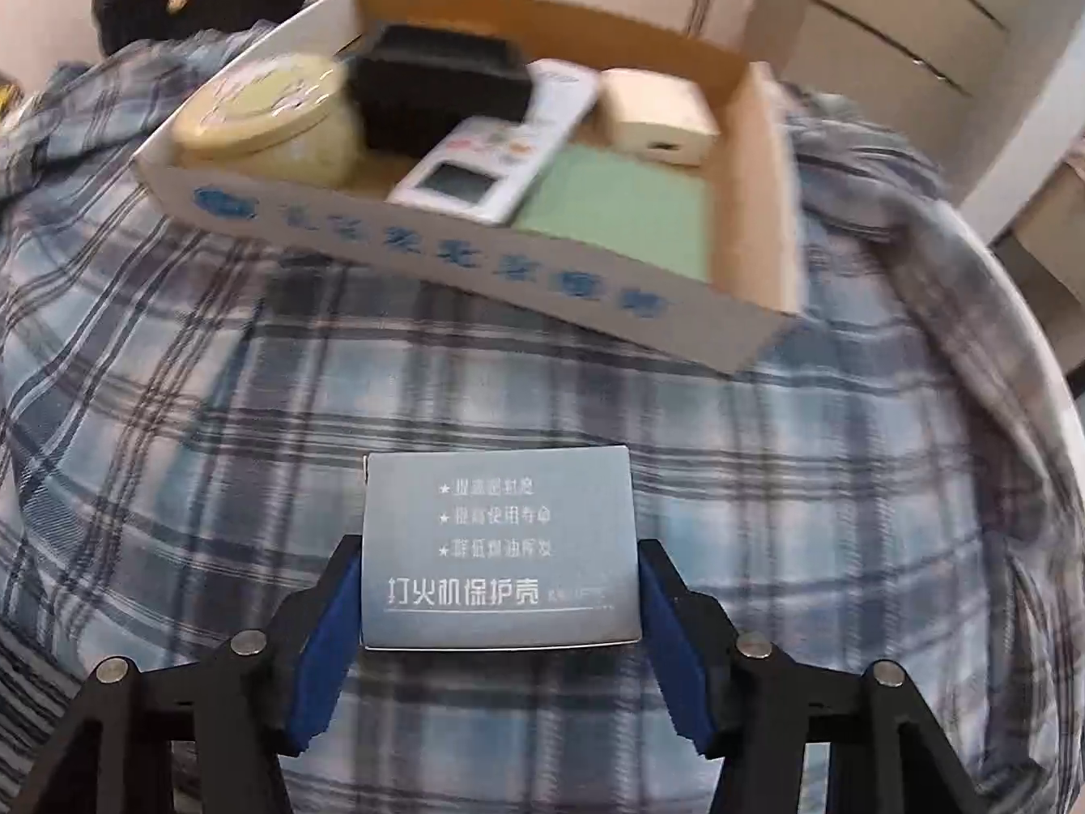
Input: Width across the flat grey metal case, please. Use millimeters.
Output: 62 millimeters
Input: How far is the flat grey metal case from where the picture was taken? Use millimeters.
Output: 107 millimeters
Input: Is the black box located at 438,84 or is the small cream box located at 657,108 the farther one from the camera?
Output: the small cream box
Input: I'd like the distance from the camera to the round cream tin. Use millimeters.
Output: 132 millimeters
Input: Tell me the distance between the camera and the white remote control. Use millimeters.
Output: 167 millimeters
